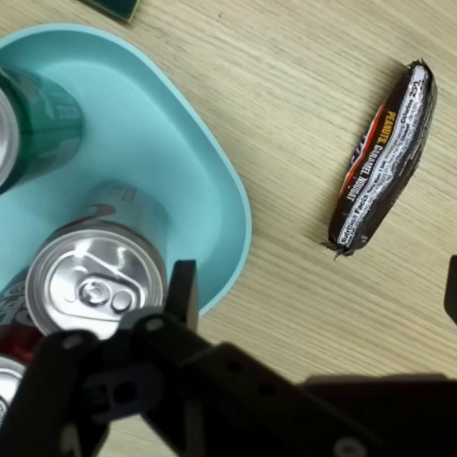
the silver can at (98, 280) to the turquoise tray at (199, 191) straight line: 11.8 centimetres
the candy bar major axis length: 11.4 centimetres
farther target (the silver can, the turquoise tray): The turquoise tray
